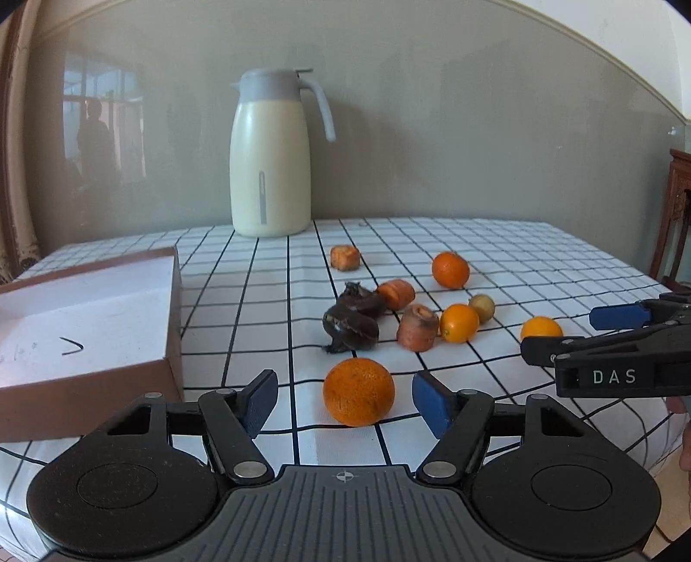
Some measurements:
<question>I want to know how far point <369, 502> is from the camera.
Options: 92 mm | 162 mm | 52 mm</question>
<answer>52 mm</answer>
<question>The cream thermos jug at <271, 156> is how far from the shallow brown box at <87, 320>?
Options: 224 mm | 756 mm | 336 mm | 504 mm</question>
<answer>336 mm</answer>
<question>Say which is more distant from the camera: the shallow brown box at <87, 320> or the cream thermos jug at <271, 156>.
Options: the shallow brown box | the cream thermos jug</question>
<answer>the cream thermos jug</answer>
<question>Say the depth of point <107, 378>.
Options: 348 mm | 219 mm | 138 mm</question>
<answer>138 mm</answer>
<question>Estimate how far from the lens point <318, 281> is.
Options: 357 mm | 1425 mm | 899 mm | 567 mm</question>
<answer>357 mm</answer>
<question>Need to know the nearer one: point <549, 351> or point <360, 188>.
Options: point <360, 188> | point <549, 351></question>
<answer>point <549, 351></answer>
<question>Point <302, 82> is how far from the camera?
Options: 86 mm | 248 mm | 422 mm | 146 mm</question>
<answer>422 mm</answer>
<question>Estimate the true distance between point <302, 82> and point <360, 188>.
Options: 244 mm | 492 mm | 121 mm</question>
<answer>244 mm</answer>
